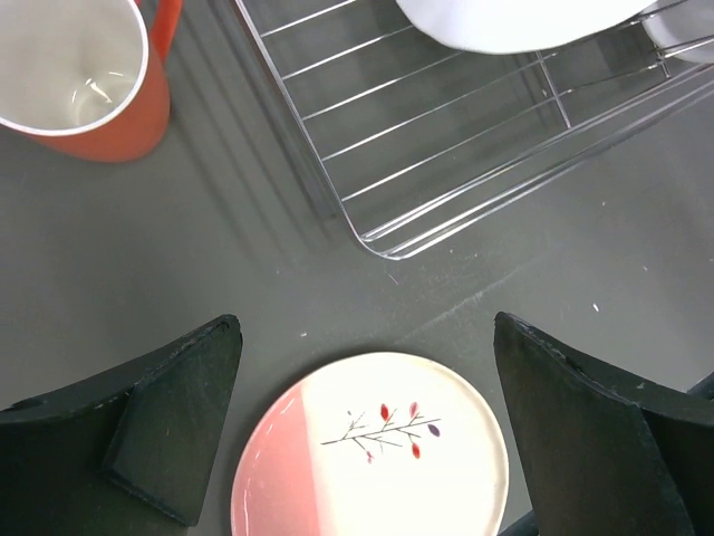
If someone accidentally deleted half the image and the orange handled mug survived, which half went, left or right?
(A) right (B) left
A

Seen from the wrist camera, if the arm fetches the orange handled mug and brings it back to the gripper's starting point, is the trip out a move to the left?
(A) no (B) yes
B

